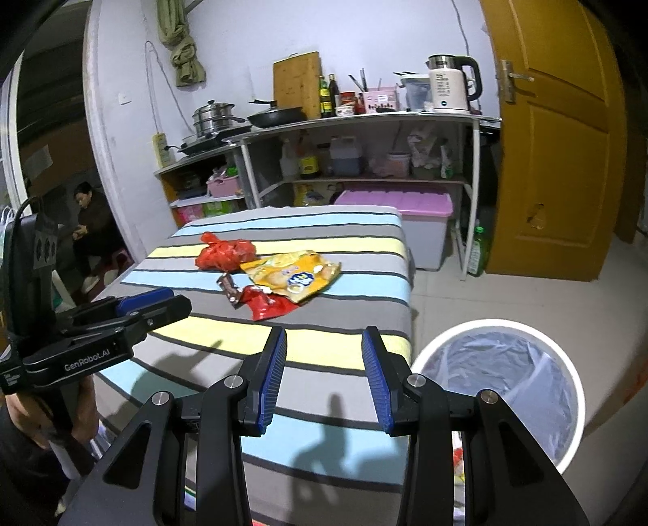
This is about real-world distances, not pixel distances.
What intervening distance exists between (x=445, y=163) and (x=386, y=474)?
3.986 feet

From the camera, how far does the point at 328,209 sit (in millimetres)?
535

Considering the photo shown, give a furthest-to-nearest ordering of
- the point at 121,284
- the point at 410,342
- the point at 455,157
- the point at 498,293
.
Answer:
the point at 455,157, the point at 498,293, the point at 121,284, the point at 410,342

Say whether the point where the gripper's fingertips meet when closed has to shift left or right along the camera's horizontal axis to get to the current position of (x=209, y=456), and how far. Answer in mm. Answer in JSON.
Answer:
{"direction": "left", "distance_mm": 30}

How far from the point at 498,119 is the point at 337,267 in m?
0.81

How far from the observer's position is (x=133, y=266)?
4.357 feet

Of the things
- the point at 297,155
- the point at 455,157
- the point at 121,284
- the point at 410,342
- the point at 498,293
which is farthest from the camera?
the point at 297,155

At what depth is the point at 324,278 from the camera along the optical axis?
324 millimetres

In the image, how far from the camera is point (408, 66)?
894mm

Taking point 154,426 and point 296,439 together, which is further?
point 296,439

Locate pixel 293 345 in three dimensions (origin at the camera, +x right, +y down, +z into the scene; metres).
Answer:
(-0.030, 0.077, 0.251)

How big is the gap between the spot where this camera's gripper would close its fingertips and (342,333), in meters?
0.13

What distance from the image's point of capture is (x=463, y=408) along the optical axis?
0.07m

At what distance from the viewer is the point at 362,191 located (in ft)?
3.97

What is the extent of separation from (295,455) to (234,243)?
12.40 inches

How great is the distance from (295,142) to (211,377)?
1279 millimetres

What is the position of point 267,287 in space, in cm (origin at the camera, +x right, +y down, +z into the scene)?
(-7.2, 2.1, 32.2)

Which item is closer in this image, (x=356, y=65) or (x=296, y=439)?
(x=296, y=439)

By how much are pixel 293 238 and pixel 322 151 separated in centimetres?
99.1

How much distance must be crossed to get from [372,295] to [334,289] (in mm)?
51

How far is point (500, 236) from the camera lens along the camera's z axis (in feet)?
2.94

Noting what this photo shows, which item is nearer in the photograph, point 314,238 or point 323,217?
point 314,238

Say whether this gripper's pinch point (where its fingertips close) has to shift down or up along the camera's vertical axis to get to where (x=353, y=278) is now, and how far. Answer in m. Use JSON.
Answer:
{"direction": "up", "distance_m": 0.028}

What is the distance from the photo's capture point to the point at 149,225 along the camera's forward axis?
51.38 inches

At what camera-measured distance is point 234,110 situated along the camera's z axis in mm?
1352

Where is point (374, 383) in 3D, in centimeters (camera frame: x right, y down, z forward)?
(2.0, 4.5, 9.1)

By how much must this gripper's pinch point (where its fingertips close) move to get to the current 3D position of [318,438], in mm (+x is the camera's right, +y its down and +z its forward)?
(-4, 95, 36)
